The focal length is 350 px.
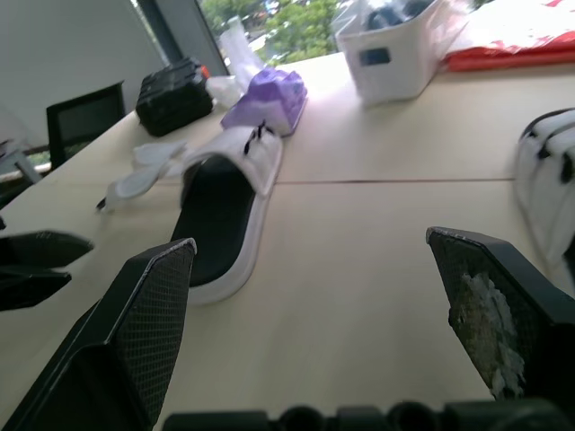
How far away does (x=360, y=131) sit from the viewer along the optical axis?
392 millimetres

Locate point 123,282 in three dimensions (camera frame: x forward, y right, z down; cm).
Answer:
(7.0, -3.3, 1.3)

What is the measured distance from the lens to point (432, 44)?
382 mm

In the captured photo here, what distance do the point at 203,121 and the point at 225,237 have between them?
404 millimetres

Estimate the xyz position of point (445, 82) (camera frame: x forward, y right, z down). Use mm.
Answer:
(412, 186, -164)

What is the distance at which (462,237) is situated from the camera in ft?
0.27

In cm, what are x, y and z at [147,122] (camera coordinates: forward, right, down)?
(62.8, -25.9, -17.6)

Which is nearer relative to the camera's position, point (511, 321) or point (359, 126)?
point (511, 321)

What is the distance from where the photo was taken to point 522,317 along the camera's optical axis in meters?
0.06

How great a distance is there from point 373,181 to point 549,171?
13.7cm

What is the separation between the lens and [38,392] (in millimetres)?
52

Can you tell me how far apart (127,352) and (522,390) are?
0.07 metres

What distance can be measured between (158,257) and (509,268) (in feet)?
0.24

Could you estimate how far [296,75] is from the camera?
0.47 m

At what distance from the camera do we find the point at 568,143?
19.1 centimetres

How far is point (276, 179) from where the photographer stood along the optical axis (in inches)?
14.51

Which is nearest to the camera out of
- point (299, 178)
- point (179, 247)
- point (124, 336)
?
point (124, 336)

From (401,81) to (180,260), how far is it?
15.06 inches

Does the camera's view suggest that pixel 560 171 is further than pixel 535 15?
No

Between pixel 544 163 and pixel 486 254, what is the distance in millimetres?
182

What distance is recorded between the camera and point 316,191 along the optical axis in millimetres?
330

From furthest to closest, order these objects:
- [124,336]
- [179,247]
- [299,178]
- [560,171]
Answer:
1. [299,178]
2. [560,171]
3. [179,247]
4. [124,336]
